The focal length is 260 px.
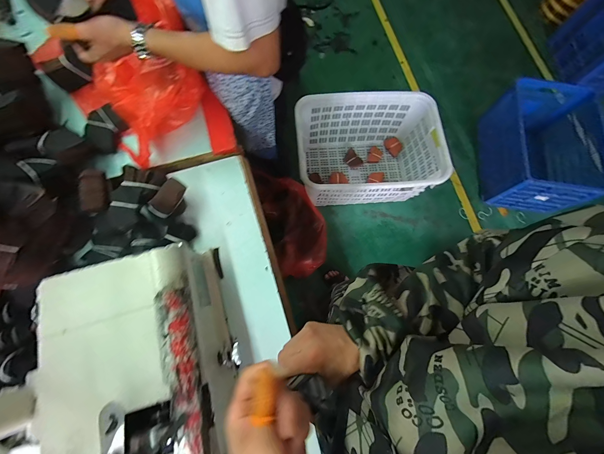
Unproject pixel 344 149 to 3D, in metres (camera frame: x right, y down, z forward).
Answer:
(0.248, -0.450, 1.500)

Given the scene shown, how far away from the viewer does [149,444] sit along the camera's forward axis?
1.188 feet

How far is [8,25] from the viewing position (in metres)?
0.702

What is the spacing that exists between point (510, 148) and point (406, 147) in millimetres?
492

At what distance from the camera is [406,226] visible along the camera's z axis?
139.5cm

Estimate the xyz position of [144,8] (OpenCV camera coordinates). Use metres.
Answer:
(-0.369, -0.511, 0.604)

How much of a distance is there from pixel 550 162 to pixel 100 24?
1.921m

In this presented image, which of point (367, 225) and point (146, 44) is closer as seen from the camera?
point (146, 44)

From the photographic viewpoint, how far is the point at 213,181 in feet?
2.022

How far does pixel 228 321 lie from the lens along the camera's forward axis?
20.96 inches

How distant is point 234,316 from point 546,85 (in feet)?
6.317

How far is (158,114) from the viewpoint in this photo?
20.79 inches

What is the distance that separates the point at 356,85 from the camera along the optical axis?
5.762 ft

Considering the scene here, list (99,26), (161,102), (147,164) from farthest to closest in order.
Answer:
1. (147,164)
2. (161,102)
3. (99,26)

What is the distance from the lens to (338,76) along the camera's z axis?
174.3cm

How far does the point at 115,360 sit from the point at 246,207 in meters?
0.358

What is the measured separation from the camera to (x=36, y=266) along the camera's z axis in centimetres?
48.4

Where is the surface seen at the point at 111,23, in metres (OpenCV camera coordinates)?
(-0.316, -0.336, 0.427)

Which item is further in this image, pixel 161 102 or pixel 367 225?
pixel 367 225

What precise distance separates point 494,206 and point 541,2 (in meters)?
1.520

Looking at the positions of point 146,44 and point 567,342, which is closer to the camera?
point 567,342

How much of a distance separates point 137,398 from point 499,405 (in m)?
0.431

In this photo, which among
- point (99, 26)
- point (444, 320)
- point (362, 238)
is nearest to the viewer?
point (444, 320)
